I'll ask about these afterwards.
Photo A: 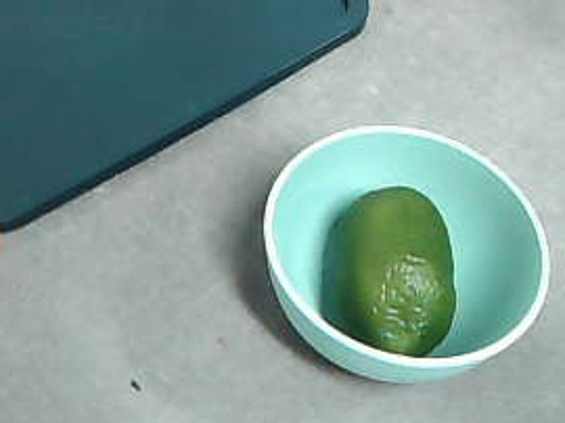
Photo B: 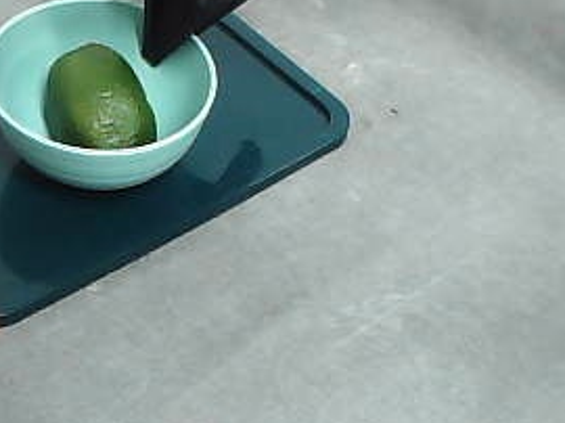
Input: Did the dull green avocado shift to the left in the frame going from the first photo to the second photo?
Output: Yes.
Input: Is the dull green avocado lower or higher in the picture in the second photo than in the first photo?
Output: Higher.
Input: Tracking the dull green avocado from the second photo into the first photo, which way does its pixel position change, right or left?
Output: Right.
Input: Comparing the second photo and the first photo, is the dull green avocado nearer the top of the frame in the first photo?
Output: No.
